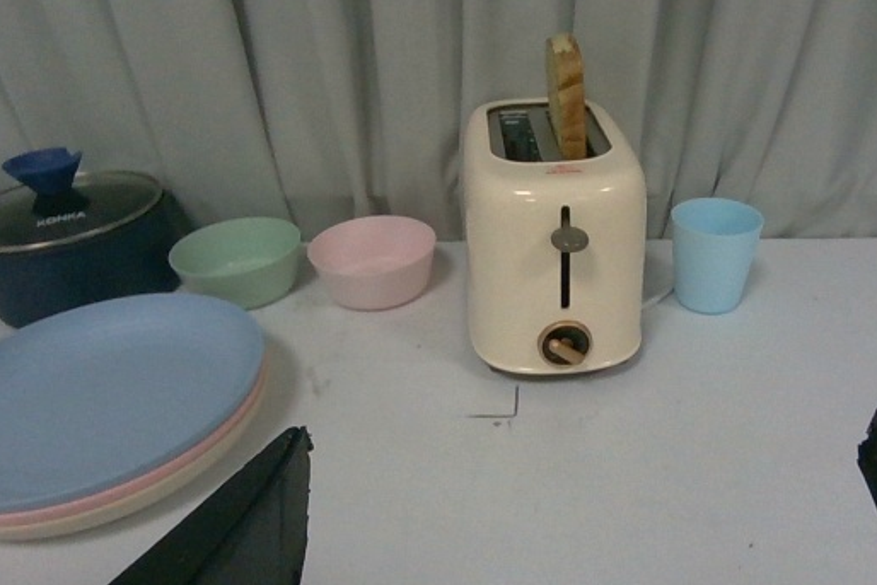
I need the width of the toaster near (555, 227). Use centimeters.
12.4 cm
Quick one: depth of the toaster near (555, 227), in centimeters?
44.7 cm
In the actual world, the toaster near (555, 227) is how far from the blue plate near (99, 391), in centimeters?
36.1 cm
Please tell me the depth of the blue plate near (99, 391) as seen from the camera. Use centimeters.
50.4 cm
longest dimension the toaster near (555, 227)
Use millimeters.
178 mm
